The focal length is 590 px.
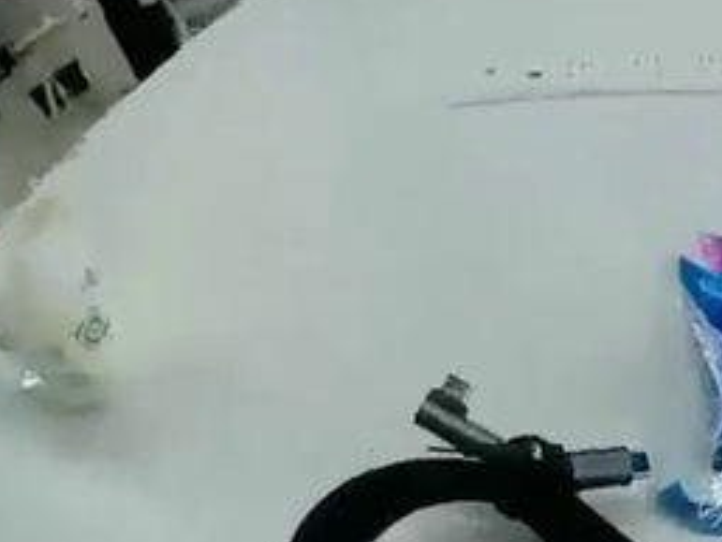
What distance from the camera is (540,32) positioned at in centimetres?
40.4

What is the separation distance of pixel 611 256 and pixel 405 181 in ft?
0.402

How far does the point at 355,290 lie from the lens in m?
0.258

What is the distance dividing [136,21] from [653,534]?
11.673ft

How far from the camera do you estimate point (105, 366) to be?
0.838ft

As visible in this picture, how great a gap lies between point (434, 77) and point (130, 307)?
0.828ft

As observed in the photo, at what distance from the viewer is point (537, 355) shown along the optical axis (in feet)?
0.652

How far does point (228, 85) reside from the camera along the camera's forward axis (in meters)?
0.553

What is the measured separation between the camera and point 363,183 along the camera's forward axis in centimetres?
32.1

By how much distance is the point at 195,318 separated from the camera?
0.285 m

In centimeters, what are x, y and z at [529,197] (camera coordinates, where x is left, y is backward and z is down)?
(-7.7, -26.5, -3.5)

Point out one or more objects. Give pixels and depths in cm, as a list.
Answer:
- white table (509, 51): 39.4 cm

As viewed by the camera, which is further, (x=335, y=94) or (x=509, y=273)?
(x=335, y=94)

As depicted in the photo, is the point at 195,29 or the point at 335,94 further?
the point at 195,29

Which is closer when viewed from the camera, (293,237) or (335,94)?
(293,237)

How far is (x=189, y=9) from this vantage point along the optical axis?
2503 mm

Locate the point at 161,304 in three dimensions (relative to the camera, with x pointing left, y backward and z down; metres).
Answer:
(0.107, -0.307, 0.017)

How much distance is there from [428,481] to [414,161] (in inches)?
8.53
